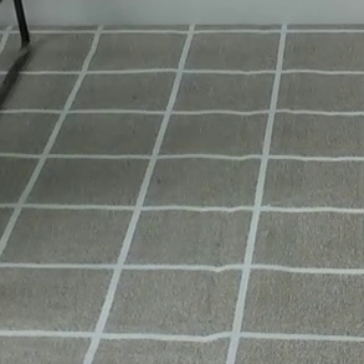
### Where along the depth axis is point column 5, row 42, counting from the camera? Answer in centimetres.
about 60.4 cm

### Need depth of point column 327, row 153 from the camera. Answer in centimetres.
about 48.4 cm

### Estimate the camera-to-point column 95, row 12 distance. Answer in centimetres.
about 61.5 cm

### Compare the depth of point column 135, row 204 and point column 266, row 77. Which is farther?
point column 266, row 77

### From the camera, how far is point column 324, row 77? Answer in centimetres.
about 54.1 cm

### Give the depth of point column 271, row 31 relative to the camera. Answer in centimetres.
about 58.9 cm

